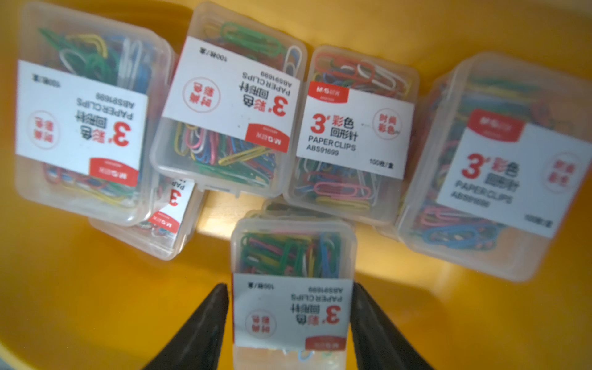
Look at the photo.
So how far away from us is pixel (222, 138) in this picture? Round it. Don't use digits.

three inches

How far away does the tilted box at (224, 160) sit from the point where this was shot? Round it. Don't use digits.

three inches

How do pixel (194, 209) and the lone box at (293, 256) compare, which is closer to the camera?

the lone box at (293, 256)

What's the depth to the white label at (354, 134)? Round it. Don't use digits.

four inches

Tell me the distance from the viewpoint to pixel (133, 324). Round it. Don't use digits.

four inches

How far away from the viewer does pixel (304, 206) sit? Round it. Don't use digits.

four inches

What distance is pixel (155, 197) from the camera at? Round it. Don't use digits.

three inches

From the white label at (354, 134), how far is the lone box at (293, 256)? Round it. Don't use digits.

two inches

